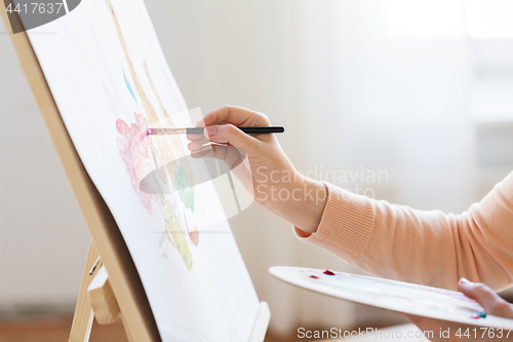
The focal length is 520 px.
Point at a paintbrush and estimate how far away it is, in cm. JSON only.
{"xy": [202, 128], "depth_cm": 66.9}
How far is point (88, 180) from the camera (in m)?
0.476
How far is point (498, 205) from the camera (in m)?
0.783
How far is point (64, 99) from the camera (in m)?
0.466
